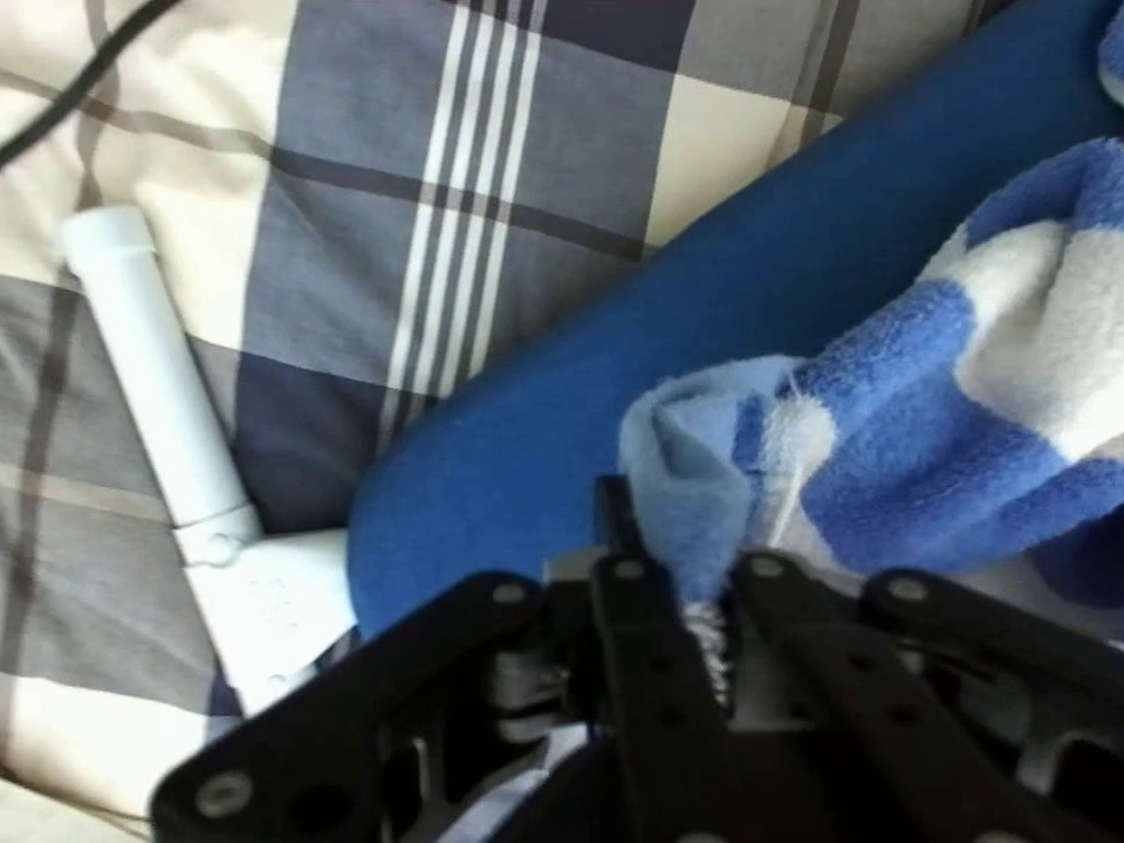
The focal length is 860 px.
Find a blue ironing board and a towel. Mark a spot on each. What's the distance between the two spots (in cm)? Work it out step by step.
Blue ironing board: pixel (807, 249), depth ≈ 33.5 cm
Towel: pixel (1015, 411), depth ≈ 19.4 cm
Difference in the image plane ≈ 6.6 cm
Depth difference = 33.5 - 19.4 = 14.1 cm
Straight-line distance = √(difference in the image plane² + depth difference²) = √(6.6² + 14.1²) = 15.6 cm
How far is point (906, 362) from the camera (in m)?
0.199
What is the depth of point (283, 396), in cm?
35.1
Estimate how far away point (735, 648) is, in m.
0.126
